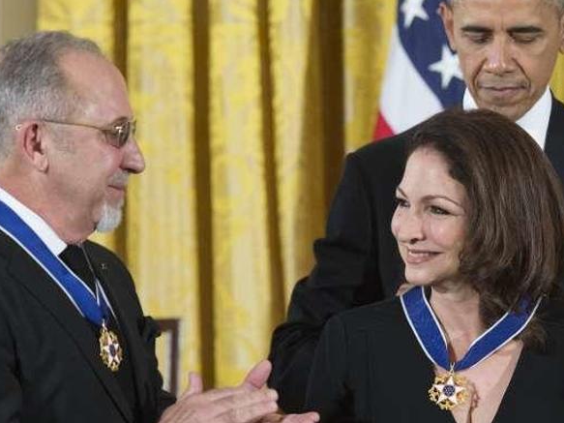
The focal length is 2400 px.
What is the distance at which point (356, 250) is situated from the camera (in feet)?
17.3

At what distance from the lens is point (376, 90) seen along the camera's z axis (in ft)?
25.8

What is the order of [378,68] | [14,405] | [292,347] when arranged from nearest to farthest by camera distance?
1. [14,405]
2. [292,347]
3. [378,68]

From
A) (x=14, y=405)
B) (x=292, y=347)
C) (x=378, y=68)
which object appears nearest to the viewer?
(x=14, y=405)

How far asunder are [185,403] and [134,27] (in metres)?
3.72

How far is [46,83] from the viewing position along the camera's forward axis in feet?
14.5

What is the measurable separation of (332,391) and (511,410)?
13.0 inches

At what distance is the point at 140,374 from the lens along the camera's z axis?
4683 mm

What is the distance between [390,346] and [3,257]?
72cm

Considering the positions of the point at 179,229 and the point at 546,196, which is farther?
the point at 179,229

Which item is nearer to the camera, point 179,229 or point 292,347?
point 292,347

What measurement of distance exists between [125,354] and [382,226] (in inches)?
32.9

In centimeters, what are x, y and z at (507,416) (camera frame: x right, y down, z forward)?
(40, 37, 427)

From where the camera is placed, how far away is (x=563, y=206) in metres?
4.43

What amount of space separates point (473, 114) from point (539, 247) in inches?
10.8

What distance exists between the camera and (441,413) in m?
4.28

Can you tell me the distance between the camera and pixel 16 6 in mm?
8292

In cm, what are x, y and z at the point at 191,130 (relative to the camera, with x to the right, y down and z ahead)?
(-30, -27, 797)

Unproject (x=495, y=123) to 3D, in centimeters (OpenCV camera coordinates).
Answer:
(39, -16, 440)

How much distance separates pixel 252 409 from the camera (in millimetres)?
4398

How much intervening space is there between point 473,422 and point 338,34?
12.6 feet

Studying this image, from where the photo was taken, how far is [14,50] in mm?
4480

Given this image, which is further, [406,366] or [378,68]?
[378,68]
